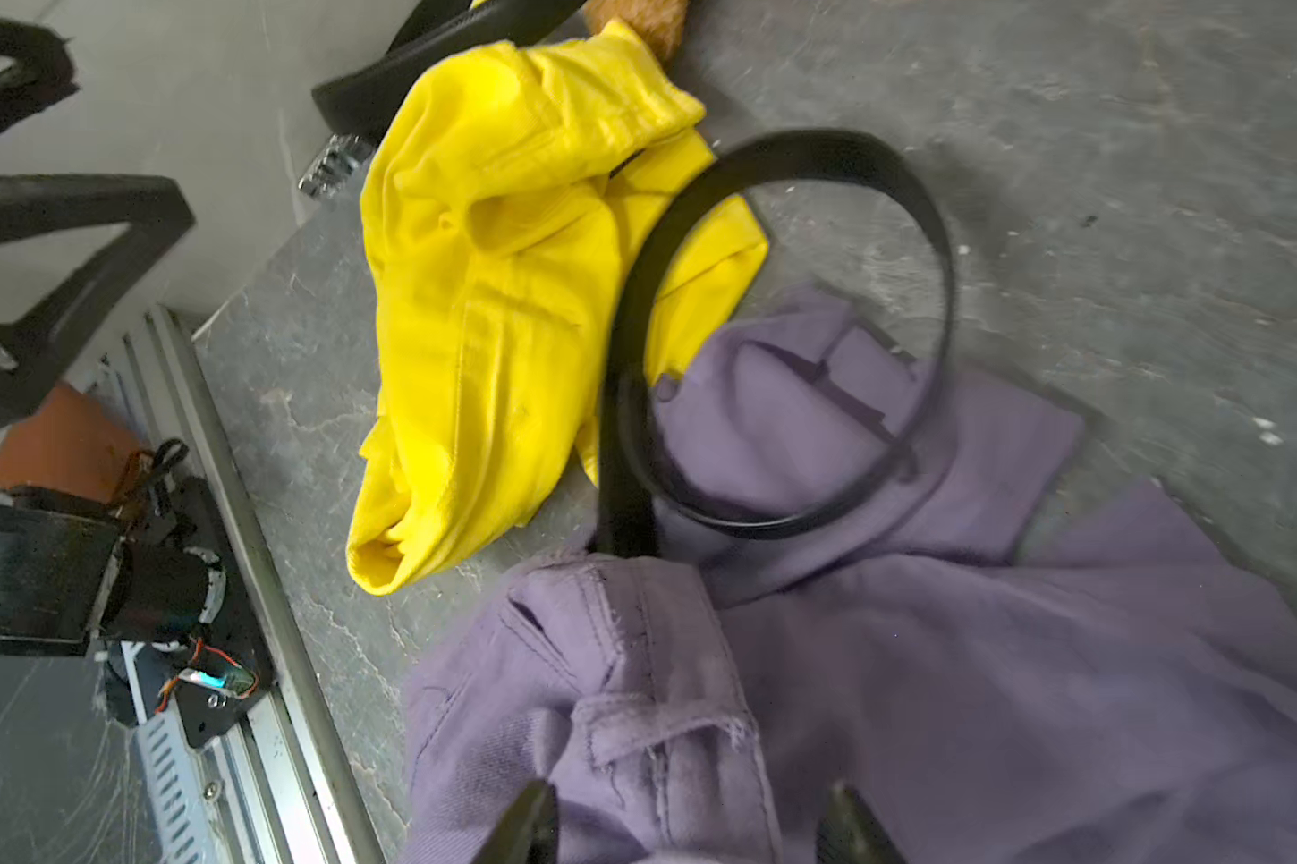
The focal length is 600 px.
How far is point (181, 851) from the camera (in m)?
0.40
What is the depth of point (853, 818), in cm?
8.5
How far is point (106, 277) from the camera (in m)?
0.19
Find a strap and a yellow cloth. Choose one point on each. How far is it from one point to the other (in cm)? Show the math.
Strap: at (855, 158), depth ~ 38.2 cm
Yellow cloth: at (504, 225), depth ~ 38.0 cm
Gap in the image plane ~ 22.6 cm
Depth gap = 38.2 - 38.0 = 0.2 cm
Straight-line distance = sqrt(gap in the image plane**2 + depth gap**2) = sqrt(22.6**2 + 0.2**2) = 22.6 cm
